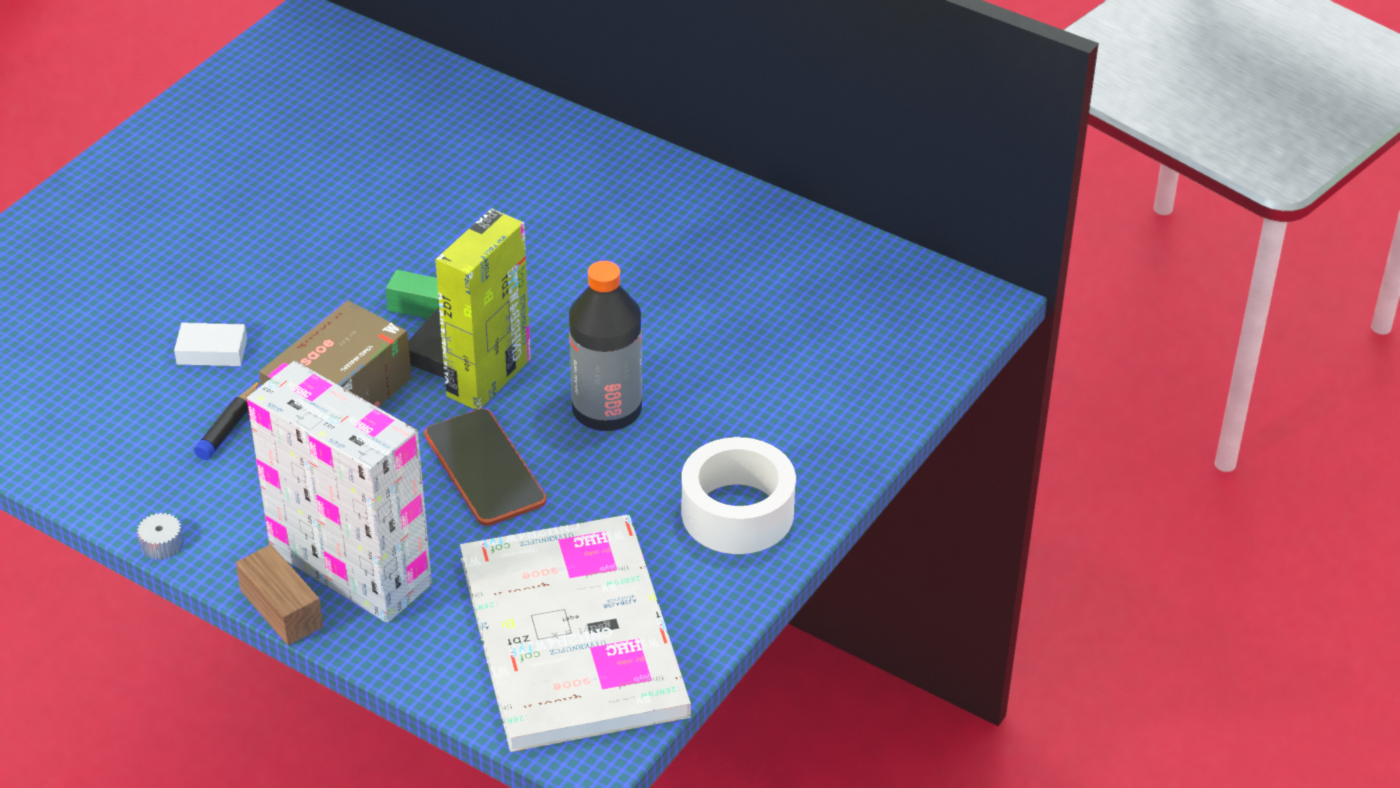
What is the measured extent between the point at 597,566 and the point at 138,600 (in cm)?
110.7

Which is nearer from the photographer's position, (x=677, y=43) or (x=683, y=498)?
(x=683, y=498)

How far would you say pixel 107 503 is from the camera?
8.180ft

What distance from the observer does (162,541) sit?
242.8 centimetres

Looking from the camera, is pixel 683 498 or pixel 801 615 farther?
pixel 801 615

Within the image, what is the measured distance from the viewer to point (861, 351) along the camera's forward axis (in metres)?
2.657

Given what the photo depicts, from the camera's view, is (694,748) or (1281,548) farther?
(1281,548)

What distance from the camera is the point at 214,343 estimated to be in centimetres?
262.8

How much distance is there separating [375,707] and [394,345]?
40.0cm

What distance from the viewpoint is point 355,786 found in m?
3.114

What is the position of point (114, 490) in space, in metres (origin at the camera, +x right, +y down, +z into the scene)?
(-0.559, 0.092, 2.506)

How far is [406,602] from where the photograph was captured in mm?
2397

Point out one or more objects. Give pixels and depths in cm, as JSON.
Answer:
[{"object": "block", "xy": [279, 594], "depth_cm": 235.8}, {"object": "box", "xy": [484, 308], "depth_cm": 251.8}]

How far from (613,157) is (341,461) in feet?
2.366

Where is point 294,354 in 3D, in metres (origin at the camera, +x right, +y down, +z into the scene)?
(-0.394, -0.038, 2.550)

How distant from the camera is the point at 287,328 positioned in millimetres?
2675

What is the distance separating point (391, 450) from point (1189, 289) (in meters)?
1.808

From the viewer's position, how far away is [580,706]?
2292mm
